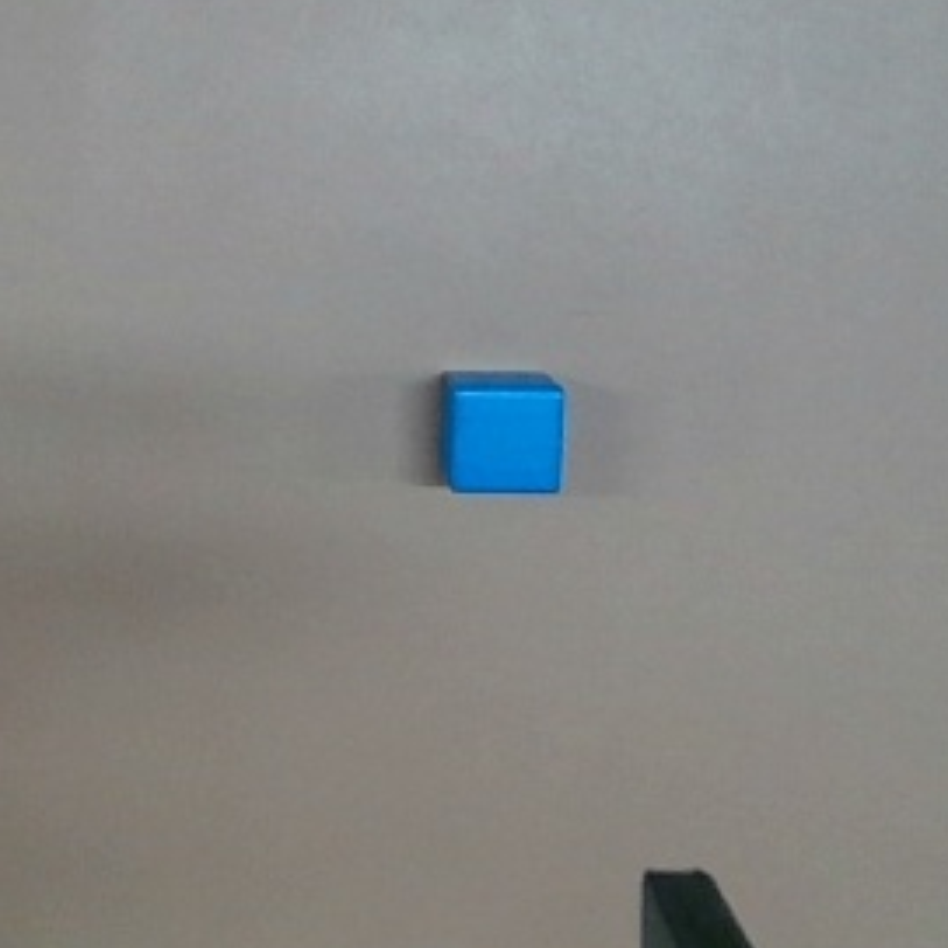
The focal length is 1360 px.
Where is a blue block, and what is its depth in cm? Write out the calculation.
Location: (501, 414)
Edges: (442, 432), (564, 432)
Size in the image = 564 - 442 = 122 px
True size ~ 5.4 cm
Depth = focal length * true size / size in the image = 1360 * 5.4 / 122 = 60.2 cm
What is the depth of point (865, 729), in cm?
68.0
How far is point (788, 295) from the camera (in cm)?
64.5
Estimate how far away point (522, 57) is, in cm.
62.6
